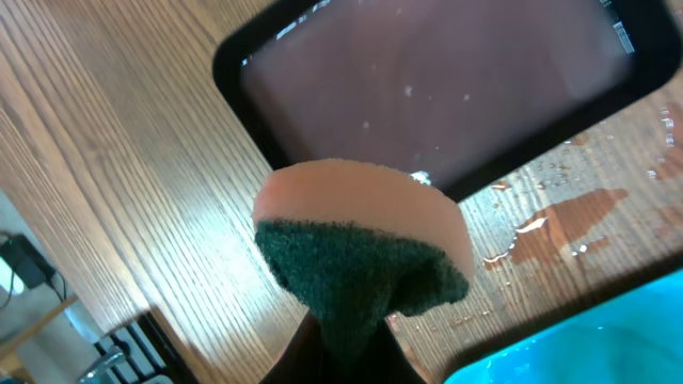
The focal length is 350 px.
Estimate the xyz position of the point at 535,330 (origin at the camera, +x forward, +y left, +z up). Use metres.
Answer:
(0.297, -0.166, -0.118)

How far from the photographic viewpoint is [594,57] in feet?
0.815

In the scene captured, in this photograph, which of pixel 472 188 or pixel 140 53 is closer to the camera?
pixel 472 188

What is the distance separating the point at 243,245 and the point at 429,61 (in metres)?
0.219

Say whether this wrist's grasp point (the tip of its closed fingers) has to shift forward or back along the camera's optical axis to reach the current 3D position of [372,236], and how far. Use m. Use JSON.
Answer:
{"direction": "back", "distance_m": 0.029}

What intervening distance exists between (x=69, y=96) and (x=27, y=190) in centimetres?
10.2

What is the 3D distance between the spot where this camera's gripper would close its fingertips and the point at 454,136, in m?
0.211

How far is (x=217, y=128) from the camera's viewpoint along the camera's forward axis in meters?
0.293

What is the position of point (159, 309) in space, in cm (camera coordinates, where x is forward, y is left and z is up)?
(33.0, 17.6, -11.2)

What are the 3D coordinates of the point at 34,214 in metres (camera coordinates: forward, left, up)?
(0.325, 0.292, -0.021)

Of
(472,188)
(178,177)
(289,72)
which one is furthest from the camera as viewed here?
(178,177)

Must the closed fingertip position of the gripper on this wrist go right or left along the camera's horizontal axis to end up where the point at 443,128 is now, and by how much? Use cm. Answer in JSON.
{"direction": "right", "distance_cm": 7.9}

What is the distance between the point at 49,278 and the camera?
1242 millimetres

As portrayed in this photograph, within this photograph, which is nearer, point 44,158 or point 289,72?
point 289,72

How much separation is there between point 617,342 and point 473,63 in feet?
0.856

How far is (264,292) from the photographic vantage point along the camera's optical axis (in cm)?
31.6

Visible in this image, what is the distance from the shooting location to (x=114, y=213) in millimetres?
316

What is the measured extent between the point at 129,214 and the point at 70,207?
5.9cm

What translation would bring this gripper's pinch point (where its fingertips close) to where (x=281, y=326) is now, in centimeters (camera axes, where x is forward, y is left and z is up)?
(22.6, 5.6, -9.0)

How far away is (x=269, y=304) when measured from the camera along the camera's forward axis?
31.8 cm

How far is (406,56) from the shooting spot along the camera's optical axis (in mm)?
263

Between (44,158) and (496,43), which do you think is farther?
(44,158)

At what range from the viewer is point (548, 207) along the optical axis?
0.277 meters

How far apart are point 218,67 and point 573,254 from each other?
1.023 ft

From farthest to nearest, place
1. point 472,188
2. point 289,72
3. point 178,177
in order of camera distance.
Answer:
point 178,177 → point 289,72 → point 472,188

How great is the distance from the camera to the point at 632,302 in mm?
280

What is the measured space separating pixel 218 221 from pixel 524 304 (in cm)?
27.5
